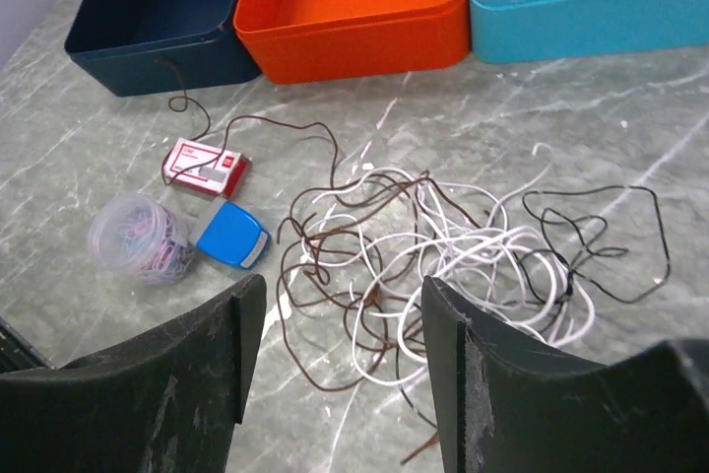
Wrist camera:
- The small red-and-white box at column 214, row 179 sits toward which compass direction, east or west, if this photo was taken with the camera level and looking south?
- east
- If a spotlight crossed the photo starting at the left edge, would it light the small red-and-white box at column 214, row 179 after or before lighting the centre?
- before
